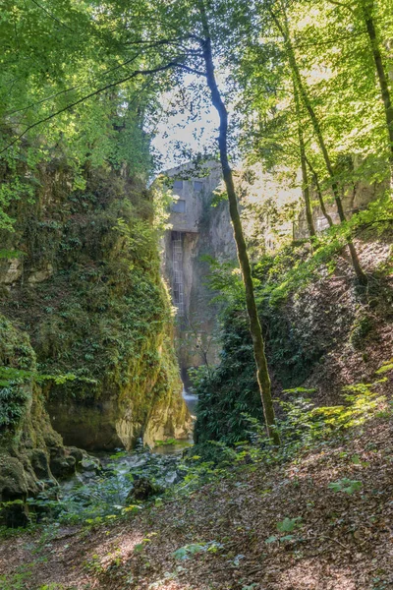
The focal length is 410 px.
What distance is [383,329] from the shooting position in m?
8.99

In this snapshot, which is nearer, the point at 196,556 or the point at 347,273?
the point at 196,556

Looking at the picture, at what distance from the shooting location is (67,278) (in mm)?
16578

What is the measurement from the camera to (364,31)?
6898mm

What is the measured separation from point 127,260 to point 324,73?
10.7 meters

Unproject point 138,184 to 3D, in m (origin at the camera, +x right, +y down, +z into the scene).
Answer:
(-3.04, -5.75, 21.30)

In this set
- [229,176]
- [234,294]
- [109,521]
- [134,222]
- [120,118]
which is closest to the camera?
[109,521]

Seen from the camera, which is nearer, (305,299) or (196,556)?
(196,556)

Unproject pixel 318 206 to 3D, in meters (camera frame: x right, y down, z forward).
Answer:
(4.35, -3.12, 14.55)

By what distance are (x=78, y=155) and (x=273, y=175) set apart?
811 centimetres

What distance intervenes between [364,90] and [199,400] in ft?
32.4

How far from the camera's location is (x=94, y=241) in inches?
693

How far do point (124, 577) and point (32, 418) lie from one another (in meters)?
7.80

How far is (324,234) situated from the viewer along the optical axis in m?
8.62

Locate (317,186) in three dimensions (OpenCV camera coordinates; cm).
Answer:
(309, -277, 1044)

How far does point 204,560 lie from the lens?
3.44m

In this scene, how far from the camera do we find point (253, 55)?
7.00 metres

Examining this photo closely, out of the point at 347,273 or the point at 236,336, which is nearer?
the point at 347,273

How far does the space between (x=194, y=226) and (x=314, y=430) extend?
117ft

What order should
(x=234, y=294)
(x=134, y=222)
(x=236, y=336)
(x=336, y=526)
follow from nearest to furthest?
(x=336, y=526), (x=234, y=294), (x=236, y=336), (x=134, y=222)

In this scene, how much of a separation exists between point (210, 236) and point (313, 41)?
32959mm

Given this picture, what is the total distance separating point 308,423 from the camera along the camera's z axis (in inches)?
271

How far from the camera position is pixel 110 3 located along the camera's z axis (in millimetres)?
6219
